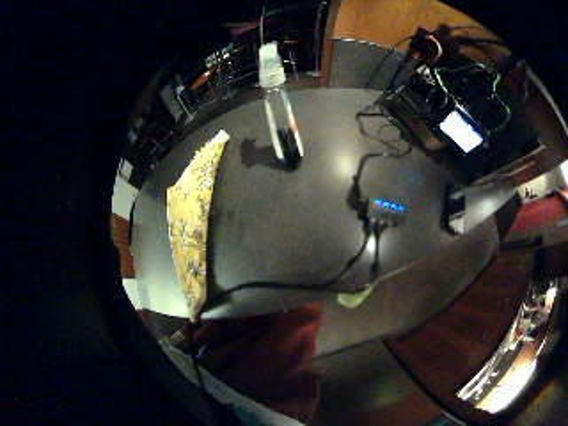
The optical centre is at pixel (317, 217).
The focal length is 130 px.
Distance of the surface at (352,334) from camera < 200cm? Write 1 for yes and 0 for no.
1
How far into the scene is the surface at (405,240), counting from the camera?
25.6cm
Give me the depth of the surface at (418,196).
28.0cm
camera to the surface at (295,194) distance pls
27.8cm
What distance is there between the surface at (336,272) and the surface at (405,240)?
16.5cm
Tell me the distance from the viewpoint to the surface at (352,135).
31.6cm
